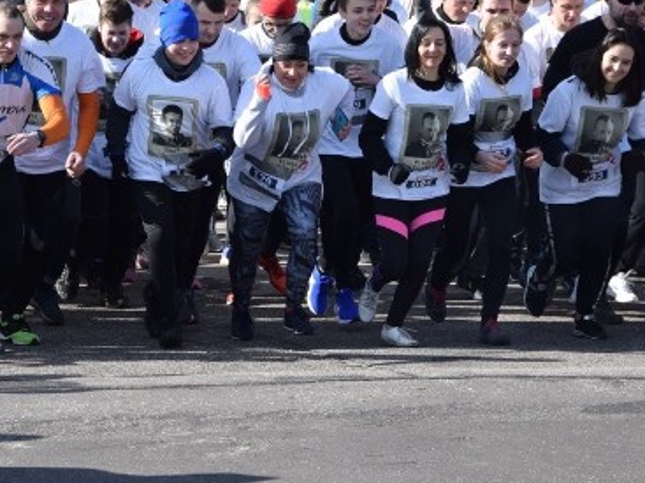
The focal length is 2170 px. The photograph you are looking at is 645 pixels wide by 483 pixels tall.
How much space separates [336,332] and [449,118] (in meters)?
1.36

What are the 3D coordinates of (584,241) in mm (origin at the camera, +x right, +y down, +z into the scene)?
(1385, 0, 11468)

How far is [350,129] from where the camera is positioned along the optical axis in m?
12.1

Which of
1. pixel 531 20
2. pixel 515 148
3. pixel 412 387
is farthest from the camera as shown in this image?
pixel 531 20

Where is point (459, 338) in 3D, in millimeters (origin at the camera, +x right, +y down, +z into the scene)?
(728, 513, 11533)

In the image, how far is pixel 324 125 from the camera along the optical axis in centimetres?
1137

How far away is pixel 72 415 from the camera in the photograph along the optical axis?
30.0 ft

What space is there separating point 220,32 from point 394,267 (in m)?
1.98

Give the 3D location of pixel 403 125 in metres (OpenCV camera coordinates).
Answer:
(0.42, -0.60, 11.21)

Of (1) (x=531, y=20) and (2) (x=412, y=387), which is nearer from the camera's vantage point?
(2) (x=412, y=387)

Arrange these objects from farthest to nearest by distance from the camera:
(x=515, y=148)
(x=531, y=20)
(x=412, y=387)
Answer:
(x=531, y=20) > (x=515, y=148) > (x=412, y=387)

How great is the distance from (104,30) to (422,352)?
2951 mm

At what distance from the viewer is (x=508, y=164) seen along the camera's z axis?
1146cm

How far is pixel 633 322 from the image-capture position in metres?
12.3

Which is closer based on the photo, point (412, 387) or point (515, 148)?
point (412, 387)

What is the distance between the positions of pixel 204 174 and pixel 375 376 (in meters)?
1.63

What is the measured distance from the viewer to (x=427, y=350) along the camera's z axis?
36.4 feet

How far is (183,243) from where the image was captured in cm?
1137

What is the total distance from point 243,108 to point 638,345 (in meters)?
2.42

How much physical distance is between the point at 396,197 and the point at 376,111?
1.51 feet

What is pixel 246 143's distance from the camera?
11245mm

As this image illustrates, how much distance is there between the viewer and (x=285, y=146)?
11.3m
